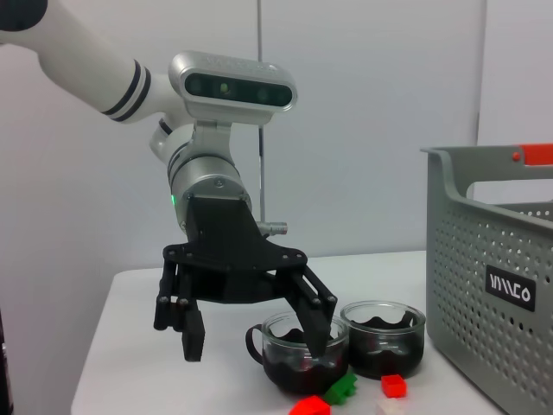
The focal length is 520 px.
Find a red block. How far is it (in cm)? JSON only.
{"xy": [394, 386], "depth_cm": 44.7}
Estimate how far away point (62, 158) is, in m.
0.792
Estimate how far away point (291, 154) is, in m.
0.846
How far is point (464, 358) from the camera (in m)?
0.468
